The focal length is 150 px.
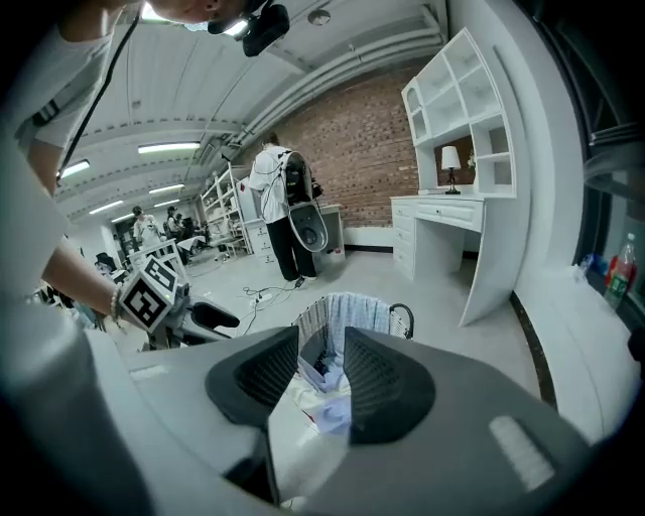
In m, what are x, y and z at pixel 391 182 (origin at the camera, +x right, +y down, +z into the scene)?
(0.841, -0.816, 1.675)

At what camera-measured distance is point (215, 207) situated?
380.1 cm

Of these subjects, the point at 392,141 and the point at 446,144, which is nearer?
the point at 446,144

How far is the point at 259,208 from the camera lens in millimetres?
2619

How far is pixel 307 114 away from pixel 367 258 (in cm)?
232.7

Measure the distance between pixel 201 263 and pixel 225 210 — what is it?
140.6 cm

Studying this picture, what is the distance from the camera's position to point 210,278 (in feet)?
6.86

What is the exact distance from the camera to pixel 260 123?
83.25 inches

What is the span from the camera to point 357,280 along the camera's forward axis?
4.717 feet

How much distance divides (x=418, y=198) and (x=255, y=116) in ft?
10.73

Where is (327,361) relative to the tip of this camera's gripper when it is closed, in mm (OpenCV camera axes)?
(28, 456, 498)

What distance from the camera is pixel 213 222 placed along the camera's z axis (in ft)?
13.04

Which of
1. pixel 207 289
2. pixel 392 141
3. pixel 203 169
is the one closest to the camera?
pixel 392 141

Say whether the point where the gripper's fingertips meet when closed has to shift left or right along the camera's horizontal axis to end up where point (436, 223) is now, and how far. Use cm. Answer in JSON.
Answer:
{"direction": "right", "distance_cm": 93.6}

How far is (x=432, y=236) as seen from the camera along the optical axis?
3.579ft

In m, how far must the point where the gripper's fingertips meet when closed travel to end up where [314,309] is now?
0.51

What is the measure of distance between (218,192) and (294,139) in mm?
2298

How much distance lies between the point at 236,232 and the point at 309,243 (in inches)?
100.29

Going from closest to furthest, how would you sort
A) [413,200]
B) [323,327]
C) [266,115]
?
[323,327], [413,200], [266,115]

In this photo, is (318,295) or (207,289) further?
(207,289)

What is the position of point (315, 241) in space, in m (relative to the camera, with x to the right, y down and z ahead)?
(-0.058, -0.079, 1.378)

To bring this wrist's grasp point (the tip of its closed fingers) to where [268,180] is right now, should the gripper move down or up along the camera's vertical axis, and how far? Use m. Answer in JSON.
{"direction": "up", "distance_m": 0.646}

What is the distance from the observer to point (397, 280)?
130.0 cm

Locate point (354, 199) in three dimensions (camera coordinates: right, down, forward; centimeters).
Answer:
(44.2, -70.7, 203.1)

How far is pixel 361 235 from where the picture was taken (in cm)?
212.8

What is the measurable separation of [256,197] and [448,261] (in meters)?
2.91
